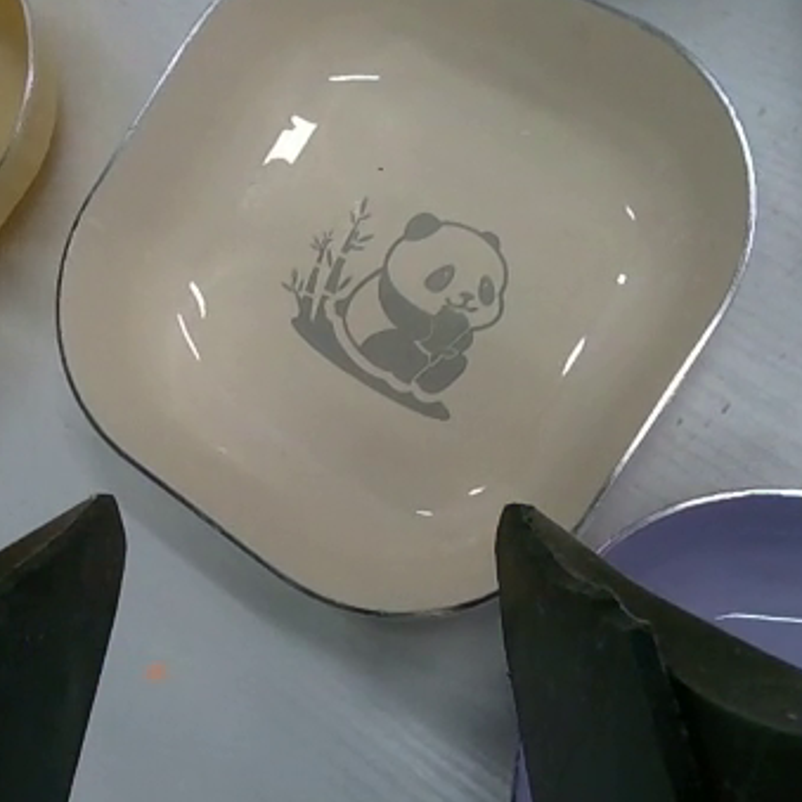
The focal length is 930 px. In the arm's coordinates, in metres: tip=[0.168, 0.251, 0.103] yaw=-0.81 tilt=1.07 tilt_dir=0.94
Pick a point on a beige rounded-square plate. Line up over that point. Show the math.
Beige rounded-square plate: pixel (410, 242)
Where the gripper would land: (425, 544)
Error right in the picture ≈ -0.003 m
Error up in the picture ≈ 0.078 m
Picture right, in the arm's axes = (cos(yaw), sin(yaw)) = (cos(-0.81), sin(-0.81)) = (0.689, -0.724)
Picture up, in the arm's axes = (-sin(yaw), cos(yaw)) = (0.724, 0.689)
Move = error right · picture right + error up · picture up = -0.003 · (0.689, -0.724) + 0.078 · (0.724, 0.689) = (0.054, 0.056) m
Goal = tip + move = (0.168, 0.251) + (0.054, 0.056) = (0.222, 0.307) m
Length of the move = √(0.054² + 0.056²) = 0.078 m
Lined up before moving (within 0.02 m)? 0.078 ≥ 0.02, so no
